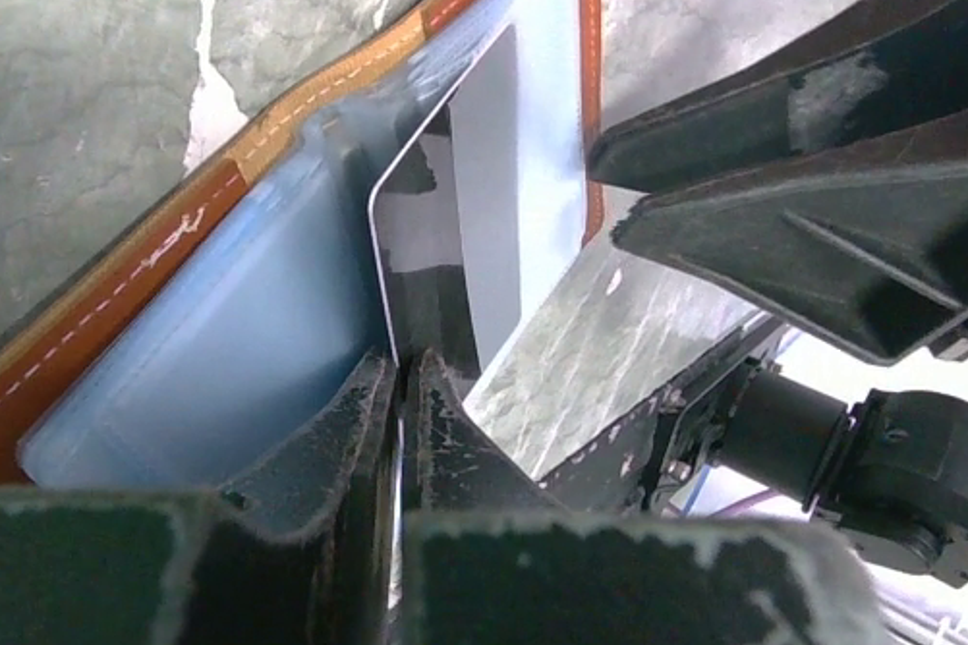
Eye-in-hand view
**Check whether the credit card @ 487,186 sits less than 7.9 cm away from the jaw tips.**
Yes

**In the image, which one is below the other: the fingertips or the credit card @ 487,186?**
The fingertips

